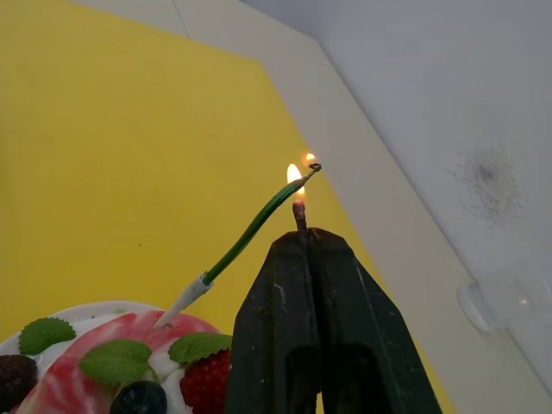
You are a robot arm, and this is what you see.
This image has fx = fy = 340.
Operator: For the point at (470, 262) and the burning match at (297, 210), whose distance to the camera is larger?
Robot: The point at (470, 262) sits farther back.
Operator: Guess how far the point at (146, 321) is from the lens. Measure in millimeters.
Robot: Looks like 126 mm.
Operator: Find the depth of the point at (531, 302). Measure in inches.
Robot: 18.4 in from the camera.
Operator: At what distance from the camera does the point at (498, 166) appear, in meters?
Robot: It's about 0.544 m away.
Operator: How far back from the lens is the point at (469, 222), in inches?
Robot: Depth: 22.5 in.
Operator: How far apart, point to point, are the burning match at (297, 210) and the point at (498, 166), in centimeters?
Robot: 56.2 cm
